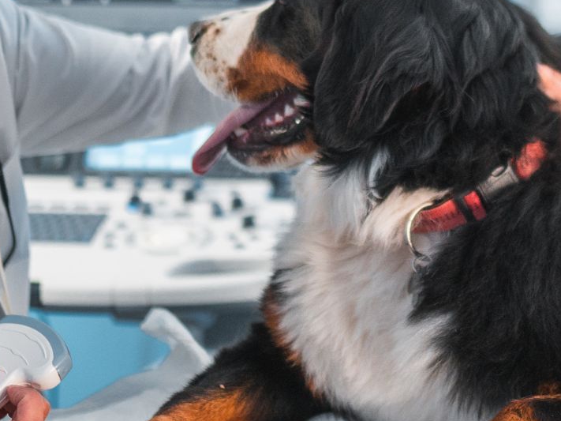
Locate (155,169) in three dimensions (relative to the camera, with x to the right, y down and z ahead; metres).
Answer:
(-0.27, -0.09, 2.73)

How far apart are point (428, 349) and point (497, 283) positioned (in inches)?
3.8

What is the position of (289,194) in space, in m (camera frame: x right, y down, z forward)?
(0.02, -0.03, 2.59)

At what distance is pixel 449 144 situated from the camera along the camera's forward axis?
127 centimetres

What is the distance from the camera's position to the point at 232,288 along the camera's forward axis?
201cm

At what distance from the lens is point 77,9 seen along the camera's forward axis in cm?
261

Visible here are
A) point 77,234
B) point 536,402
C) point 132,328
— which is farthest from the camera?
point 132,328

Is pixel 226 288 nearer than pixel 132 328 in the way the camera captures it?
Yes

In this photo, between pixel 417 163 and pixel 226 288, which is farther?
pixel 226 288

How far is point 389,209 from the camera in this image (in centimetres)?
130

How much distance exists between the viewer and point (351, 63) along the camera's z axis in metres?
1.31

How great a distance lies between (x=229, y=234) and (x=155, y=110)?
0.37 metres

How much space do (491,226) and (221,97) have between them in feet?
1.29

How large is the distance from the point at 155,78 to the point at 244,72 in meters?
0.54

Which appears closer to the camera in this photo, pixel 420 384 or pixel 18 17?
pixel 420 384

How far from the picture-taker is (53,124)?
1.96 metres

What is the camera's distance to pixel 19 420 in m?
1.16

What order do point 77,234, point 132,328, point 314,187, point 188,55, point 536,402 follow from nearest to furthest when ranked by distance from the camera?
point 536,402
point 314,187
point 188,55
point 77,234
point 132,328

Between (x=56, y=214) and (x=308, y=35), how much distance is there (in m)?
1.13

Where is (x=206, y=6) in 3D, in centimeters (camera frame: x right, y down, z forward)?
(-16, -43, 259)

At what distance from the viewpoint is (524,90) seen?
50.5 inches

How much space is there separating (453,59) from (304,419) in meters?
0.42

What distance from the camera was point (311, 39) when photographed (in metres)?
1.38
